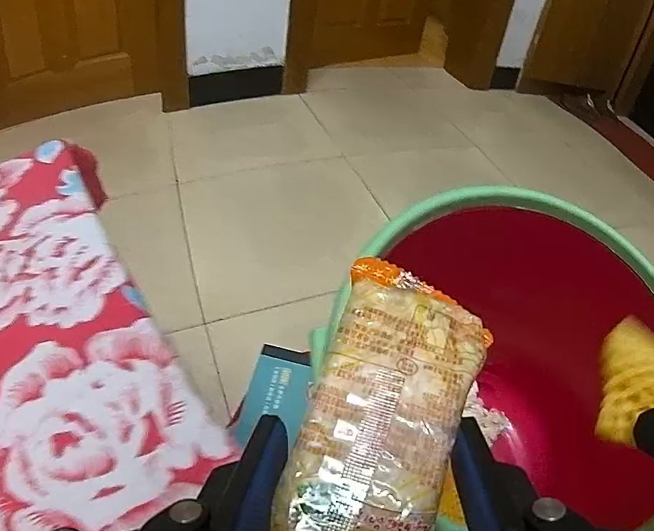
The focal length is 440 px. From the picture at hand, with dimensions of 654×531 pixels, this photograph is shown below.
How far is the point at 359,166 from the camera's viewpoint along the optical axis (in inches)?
50.92

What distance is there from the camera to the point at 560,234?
0.954 feet

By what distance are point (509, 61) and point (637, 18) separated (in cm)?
87.6

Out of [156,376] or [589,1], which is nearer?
[156,376]

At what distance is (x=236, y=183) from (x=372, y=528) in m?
1.173

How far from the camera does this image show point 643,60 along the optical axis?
1815 mm

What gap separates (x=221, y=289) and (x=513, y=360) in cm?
67.4

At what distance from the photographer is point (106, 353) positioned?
0.172 meters

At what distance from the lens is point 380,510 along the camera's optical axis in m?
0.091

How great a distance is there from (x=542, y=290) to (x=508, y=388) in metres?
0.147

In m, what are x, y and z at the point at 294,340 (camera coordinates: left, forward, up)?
(0.064, 0.855, -0.147)

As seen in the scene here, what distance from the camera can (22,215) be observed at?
0.235 m

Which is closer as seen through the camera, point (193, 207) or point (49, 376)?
point (49, 376)

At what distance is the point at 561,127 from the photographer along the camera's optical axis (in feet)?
5.726

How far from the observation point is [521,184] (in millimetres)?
1330

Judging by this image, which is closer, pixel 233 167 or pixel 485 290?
pixel 485 290

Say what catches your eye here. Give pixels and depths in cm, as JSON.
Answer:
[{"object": "orange-ended noodle packet", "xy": [379, 436], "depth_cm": 10.3}]

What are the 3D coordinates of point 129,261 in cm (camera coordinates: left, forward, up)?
(46.7, 97.1, 1.9)
